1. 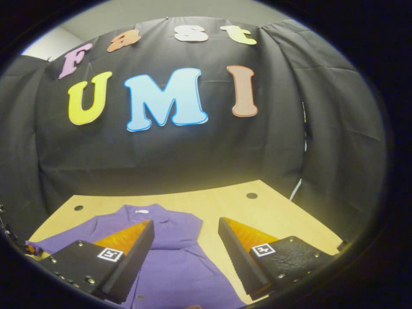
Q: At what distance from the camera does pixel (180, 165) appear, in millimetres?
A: 599 millimeters
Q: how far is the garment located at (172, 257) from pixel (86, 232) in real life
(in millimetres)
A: 307 millimeters
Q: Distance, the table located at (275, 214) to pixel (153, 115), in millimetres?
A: 666 millimeters
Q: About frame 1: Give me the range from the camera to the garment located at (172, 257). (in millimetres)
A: 253 millimeters
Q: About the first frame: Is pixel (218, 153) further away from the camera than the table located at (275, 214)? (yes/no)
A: yes
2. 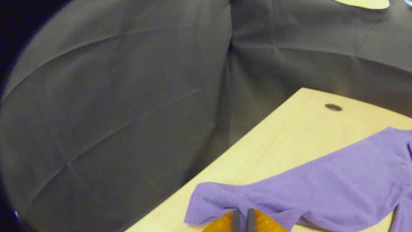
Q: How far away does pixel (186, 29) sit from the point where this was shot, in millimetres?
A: 700 millimeters
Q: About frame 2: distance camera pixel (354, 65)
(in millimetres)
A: 434 millimeters
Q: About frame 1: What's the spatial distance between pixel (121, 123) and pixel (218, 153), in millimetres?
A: 467 millimeters
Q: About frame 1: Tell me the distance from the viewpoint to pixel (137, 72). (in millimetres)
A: 478 millimeters
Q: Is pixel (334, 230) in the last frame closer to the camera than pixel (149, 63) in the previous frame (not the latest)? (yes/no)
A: yes
